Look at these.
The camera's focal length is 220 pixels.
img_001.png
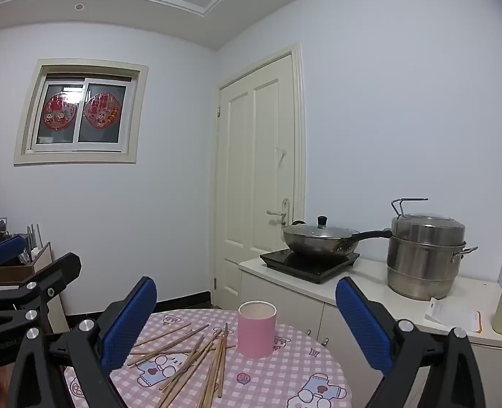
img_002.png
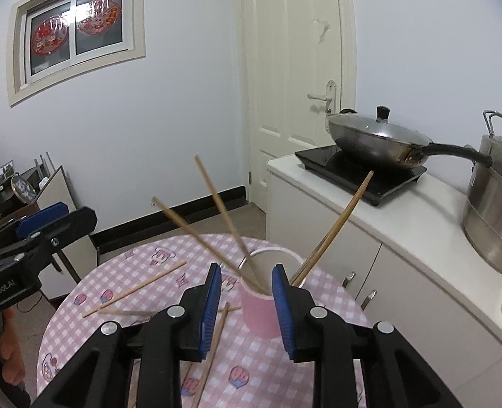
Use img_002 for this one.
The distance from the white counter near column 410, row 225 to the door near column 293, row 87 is 39 inches.
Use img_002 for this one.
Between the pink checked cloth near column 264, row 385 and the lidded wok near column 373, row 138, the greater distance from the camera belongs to the lidded wok.
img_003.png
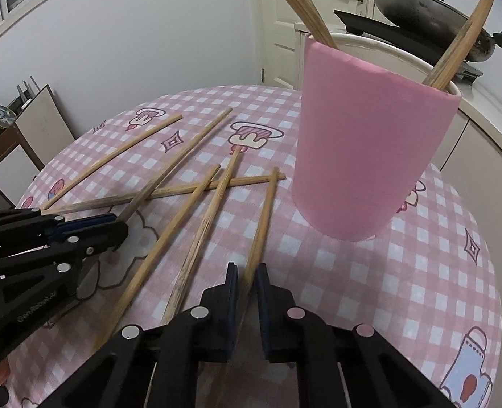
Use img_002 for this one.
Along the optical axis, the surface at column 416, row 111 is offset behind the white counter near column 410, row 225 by 8 inches.
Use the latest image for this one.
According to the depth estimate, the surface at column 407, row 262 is 5 inches from the camera.
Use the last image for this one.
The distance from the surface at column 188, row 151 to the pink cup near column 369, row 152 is 6 inches.
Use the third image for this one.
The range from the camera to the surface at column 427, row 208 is 6 inches.
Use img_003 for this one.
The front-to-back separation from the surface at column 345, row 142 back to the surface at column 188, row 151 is 4 inches.
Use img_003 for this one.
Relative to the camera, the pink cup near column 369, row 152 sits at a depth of 3 inches.
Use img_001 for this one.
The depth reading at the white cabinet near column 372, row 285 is 25 inches.
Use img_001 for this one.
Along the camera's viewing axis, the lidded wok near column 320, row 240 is 29 inches out.
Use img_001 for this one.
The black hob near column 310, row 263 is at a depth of 31 inches.
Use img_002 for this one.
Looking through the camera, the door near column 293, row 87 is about 43 inches away.
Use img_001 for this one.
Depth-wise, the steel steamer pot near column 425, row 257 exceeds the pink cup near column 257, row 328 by 3 inches.
